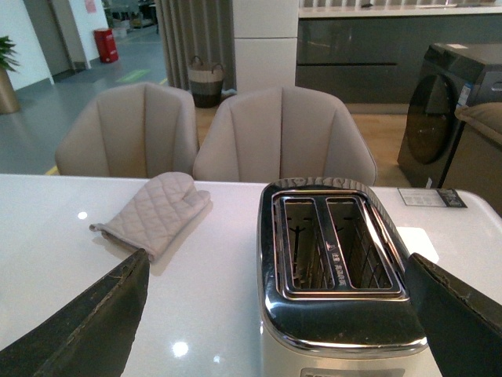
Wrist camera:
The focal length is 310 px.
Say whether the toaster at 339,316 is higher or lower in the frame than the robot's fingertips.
Lower.
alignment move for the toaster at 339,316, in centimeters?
6.5 cm right, 14.9 cm down.
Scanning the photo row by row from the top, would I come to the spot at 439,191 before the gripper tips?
Yep.
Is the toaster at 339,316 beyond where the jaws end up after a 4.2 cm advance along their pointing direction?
Yep.
